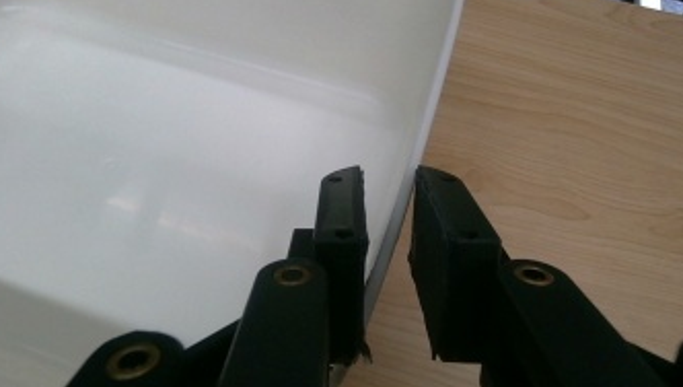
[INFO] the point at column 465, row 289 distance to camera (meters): 0.078
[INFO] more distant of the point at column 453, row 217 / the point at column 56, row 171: point at column 56, row 171
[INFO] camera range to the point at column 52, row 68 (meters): 0.245
